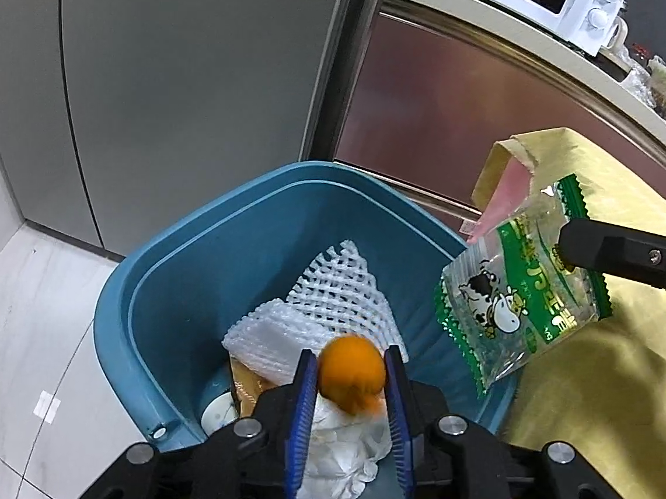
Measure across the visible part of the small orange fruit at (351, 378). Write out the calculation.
Physical size ~ 2.7 cm
Opposite edges: (349, 415), (354, 335)
Size in the image = sqrt((354 - 349)**2 + (415 - 335)**2) = 80 px
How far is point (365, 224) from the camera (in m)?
0.250
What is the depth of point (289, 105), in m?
0.487
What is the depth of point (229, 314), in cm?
25.5
